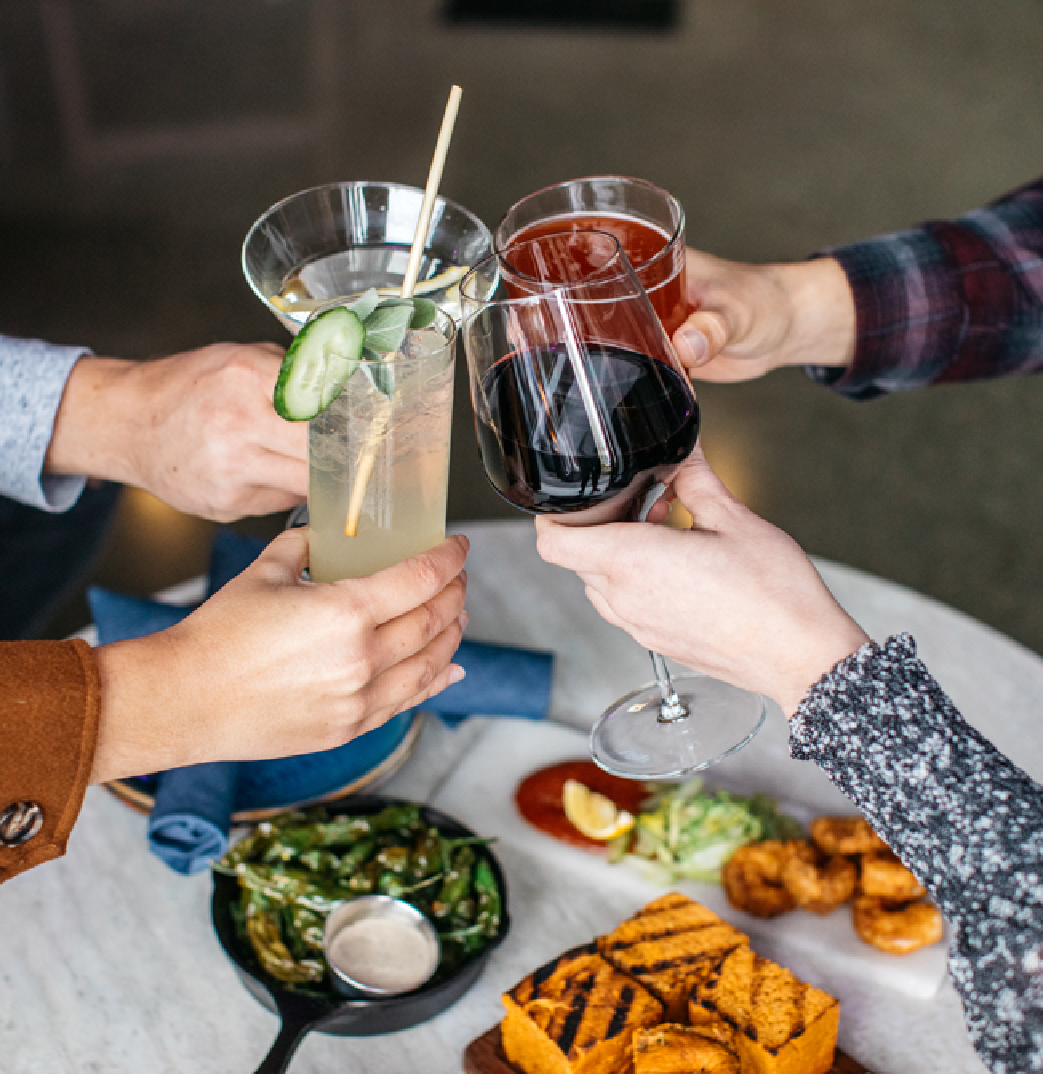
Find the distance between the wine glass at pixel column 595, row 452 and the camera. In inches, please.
Around 25.7 in
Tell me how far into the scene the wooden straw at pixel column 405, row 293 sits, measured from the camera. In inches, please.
Around 26.2 in
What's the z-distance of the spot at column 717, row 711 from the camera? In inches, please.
Around 31.2 in
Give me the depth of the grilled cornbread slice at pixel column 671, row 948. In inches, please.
Around 29.3 in
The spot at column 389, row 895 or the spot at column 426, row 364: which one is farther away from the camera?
The spot at column 389, row 895
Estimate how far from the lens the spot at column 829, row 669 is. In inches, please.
Around 26.0 in
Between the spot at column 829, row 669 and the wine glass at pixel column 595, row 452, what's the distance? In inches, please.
Around 5.2 in
